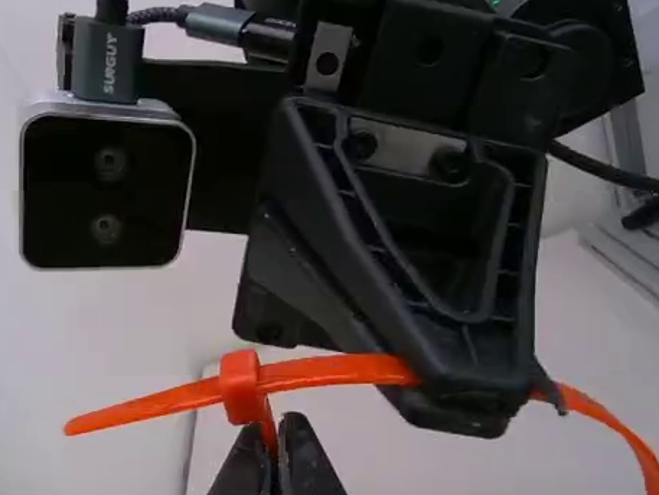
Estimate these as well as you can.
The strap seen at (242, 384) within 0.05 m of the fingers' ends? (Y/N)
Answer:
Y.
